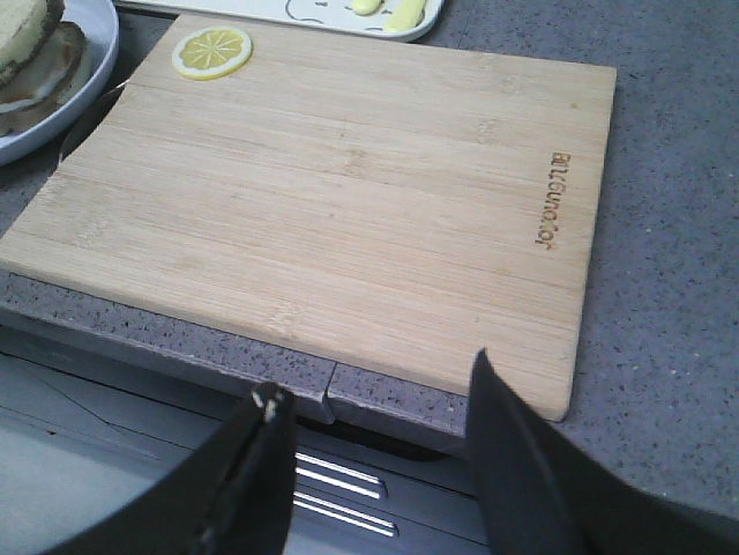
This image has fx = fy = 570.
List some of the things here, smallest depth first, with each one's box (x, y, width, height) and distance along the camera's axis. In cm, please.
- wooden cutting board: [0, 16, 615, 403]; 32.2 cm
- sandwich: [0, 0, 92, 136]; 40.8 cm
- lemon slice: [172, 25, 80, 55]; 41.3 cm

